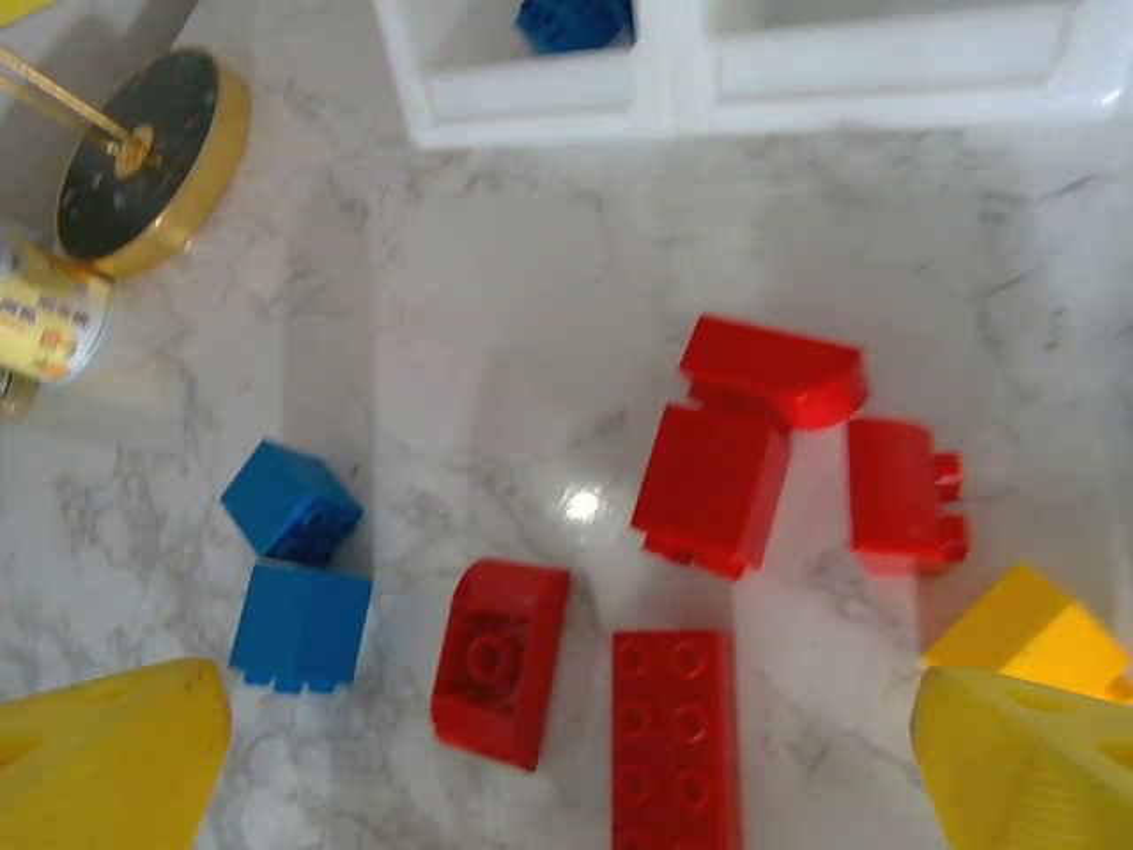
### Which of the black-and-gold round disc or the yellow lego at (1029, 629) sits with a smaller gap to the image's upper border?
A. the yellow lego B. the black-and-gold round disc
B

### With the camera turning rightward, would whatever is at the centre of the current view leave the shot later or earlier than the black-and-gold round disc?
A. earlier B. later
B

### Cropping in from just one edge, from which edge, bottom or top, would the yellow lego at (1029, 629) survive longer than the black-and-gold round disc?
A. bottom B. top
B

### Assuming x increases rightward, does the yellow lego at (1029, 629) have a smaller x-coordinate than the image's centre pixel?
A. yes B. no
B

### Moving straight from the camera at a steady speed, which of the black-and-gold round disc or the red lego at (505, 615) would be reached later?
A. the red lego B. the black-and-gold round disc
B

### Asked to hand over the left-hand one of the two as seen in the picture, which would you give, the black-and-gold round disc or the yellow lego at (1029, 629)?
A. the black-and-gold round disc B. the yellow lego
A

